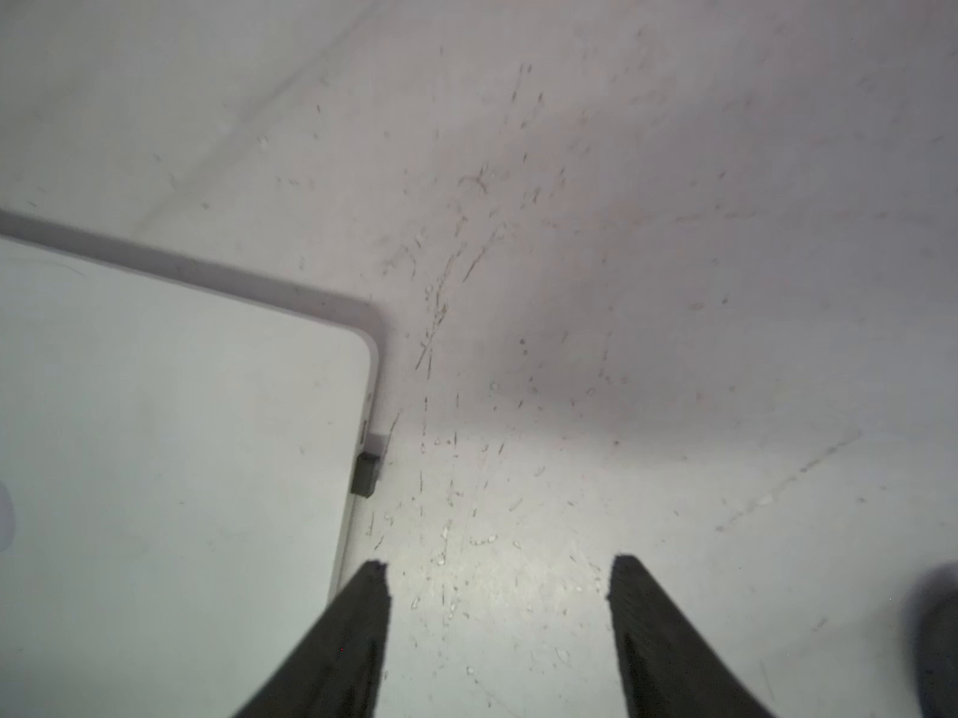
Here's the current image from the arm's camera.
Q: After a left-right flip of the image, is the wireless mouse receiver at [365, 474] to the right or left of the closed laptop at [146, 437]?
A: left
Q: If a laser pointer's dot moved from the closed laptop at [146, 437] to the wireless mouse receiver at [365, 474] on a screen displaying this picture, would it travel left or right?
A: right
